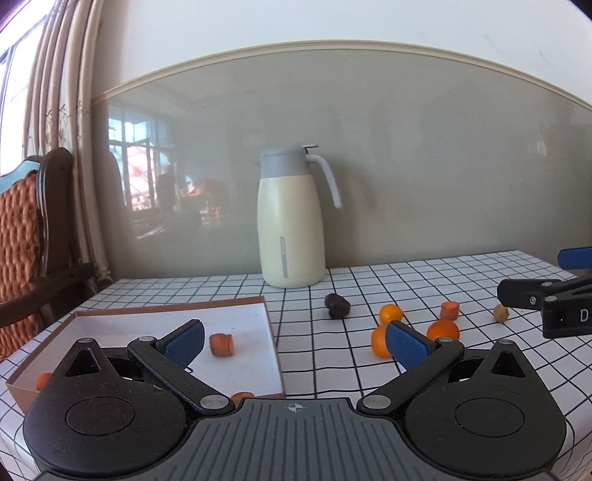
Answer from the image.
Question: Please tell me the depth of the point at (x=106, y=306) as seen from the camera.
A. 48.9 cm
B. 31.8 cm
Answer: A. 48.9 cm

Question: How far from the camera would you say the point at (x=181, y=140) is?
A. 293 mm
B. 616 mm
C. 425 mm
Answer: B. 616 mm

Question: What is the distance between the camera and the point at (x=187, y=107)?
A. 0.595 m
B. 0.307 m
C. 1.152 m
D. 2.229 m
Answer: A. 0.595 m

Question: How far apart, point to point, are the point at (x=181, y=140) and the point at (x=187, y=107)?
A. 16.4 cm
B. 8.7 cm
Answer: B. 8.7 cm

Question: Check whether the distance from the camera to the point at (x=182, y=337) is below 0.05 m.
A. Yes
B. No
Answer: B. No

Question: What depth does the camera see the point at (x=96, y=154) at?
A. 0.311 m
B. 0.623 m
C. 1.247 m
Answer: B. 0.623 m

